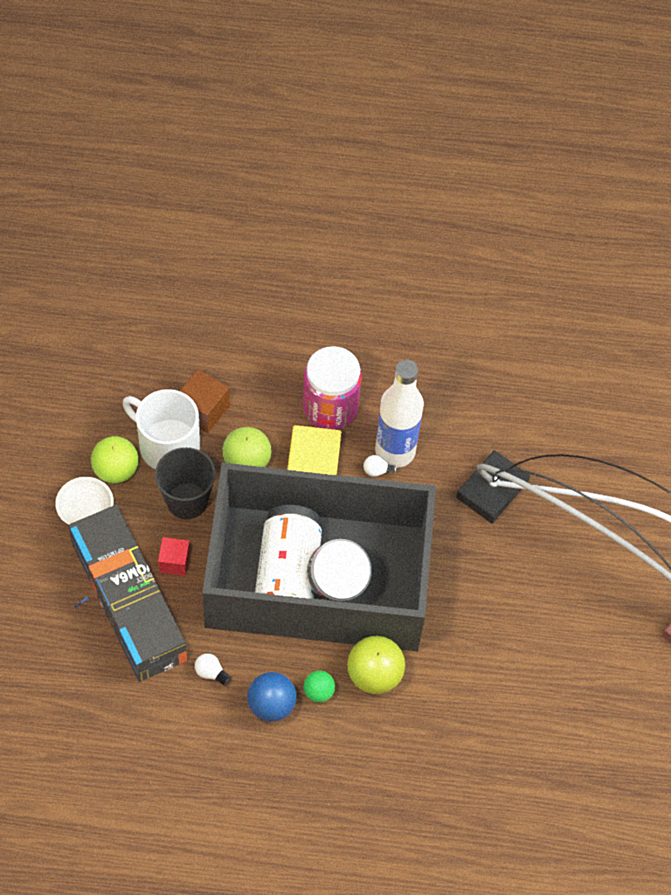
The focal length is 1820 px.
- Please tell me the depth of the bowl at pixel (x=82, y=498) as seen from the camera. Round it. Reply in plain English.
- The distance from the camera to the bowl at pixel (x=82, y=498) is 264 cm.
- Can you tell how far pixel (x=584, y=768) is from the camera? Round it. Reply in plain English.
- Pixel (x=584, y=768) is at a depth of 247 cm.
- Find the depth of pixel (x=447, y=106). Round it. Reply in plain English.
- The distance between the camera and pixel (x=447, y=106) comes out to 301 cm.
